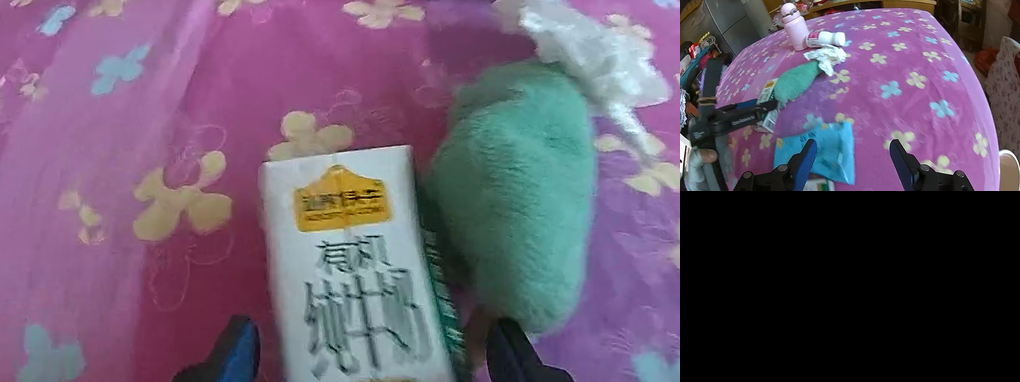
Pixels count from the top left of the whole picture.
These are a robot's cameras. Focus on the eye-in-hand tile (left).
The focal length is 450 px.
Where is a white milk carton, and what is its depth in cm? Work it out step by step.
Pixel: (371, 349)
Endpoints: (284, 375), (462, 335)
Size in pixels = sqrt((462 - 284)**2 + (375 - 335)**2) = 182 px
Actual size ~ 4.5 cm
Depth = focal length * actual size / size in pixels = 450 * 4.5 / 182 = 11.1 cm
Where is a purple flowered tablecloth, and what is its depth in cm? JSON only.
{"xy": [88, 94], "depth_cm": 20.4}
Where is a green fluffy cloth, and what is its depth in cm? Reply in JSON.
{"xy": [513, 194], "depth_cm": 11.7}
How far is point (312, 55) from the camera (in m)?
0.22
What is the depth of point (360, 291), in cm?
11.3
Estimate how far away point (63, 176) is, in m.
0.18
